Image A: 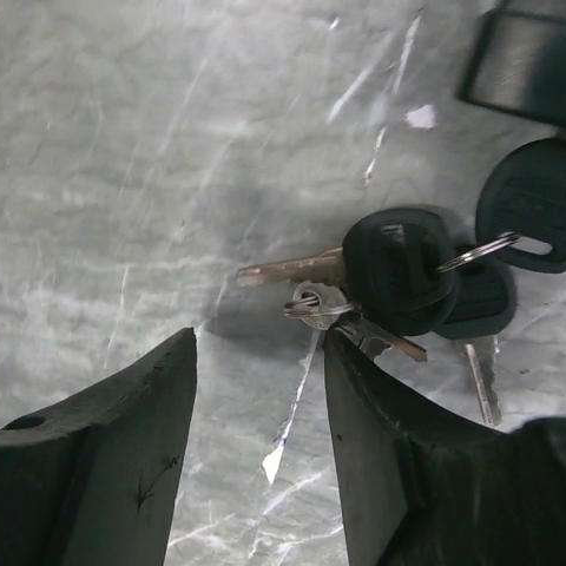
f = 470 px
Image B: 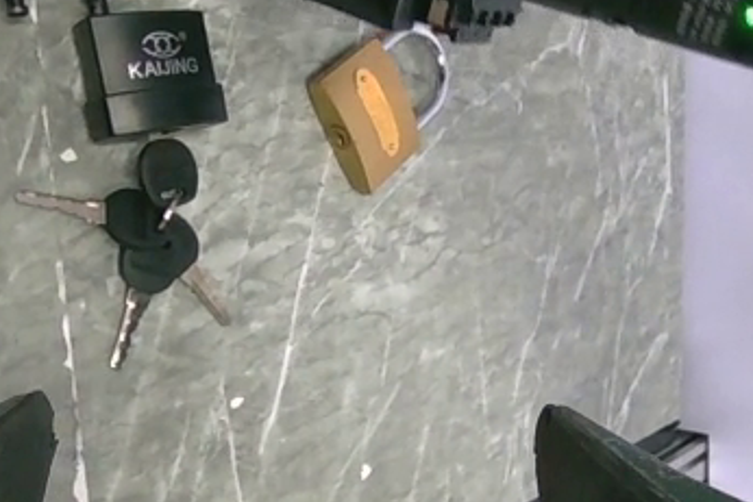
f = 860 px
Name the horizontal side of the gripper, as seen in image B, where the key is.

left

